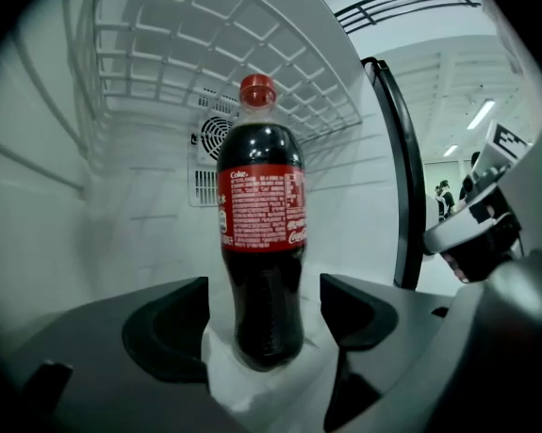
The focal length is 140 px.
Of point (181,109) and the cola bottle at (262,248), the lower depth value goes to the cola bottle at (262,248).
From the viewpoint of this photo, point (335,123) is 0.214 metres away.
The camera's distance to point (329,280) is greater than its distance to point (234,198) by 0.023 metres.
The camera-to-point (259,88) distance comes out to 0.080 metres.
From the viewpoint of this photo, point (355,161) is 0.225 metres away.
